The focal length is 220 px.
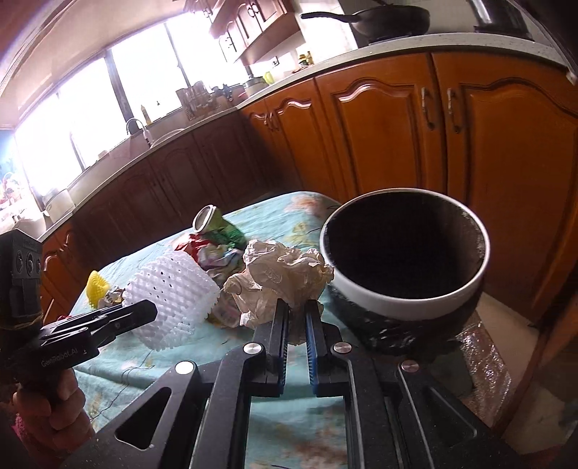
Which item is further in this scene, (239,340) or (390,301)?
(239,340)

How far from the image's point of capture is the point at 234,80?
65.11 inches

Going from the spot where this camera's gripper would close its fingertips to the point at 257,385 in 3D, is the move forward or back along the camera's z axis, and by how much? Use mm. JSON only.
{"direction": "back", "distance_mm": 62}

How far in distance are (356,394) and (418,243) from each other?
0.29 meters

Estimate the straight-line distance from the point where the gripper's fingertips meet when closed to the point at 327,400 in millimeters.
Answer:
87

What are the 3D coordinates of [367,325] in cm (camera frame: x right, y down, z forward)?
(6.4, 6.7, 17.6)

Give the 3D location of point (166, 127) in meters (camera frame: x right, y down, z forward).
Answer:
(-1.028, -0.974, 1.417)

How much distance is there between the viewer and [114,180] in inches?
41.86

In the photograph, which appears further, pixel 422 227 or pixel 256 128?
pixel 256 128

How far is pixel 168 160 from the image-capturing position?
121.8cm

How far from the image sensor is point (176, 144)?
47.56 inches

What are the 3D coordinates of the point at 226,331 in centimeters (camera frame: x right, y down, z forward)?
(-7.1, 9.0, 22.3)

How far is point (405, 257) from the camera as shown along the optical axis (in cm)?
31.1

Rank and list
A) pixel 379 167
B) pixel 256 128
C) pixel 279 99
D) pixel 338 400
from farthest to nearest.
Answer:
pixel 256 128 → pixel 279 99 → pixel 379 167 → pixel 338 400

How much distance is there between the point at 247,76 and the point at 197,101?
69.7 cm

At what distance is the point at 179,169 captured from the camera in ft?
4.21

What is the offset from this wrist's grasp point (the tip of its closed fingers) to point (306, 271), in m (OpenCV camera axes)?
(0.007, -0.022, 0.004)

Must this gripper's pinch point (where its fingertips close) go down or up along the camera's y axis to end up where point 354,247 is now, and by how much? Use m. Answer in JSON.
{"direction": "up", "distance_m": 0.037}

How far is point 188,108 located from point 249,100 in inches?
28.20

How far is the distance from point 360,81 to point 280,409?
28.29 inches

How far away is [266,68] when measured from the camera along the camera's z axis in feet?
5.14

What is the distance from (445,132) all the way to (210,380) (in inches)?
23.43

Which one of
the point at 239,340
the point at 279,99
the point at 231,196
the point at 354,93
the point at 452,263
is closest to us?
the point at 239,340

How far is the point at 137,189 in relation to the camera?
1174mm

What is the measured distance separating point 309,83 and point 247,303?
81.6 cm

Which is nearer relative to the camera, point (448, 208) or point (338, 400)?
point (338, 400)

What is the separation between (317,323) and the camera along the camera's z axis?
0.10 m
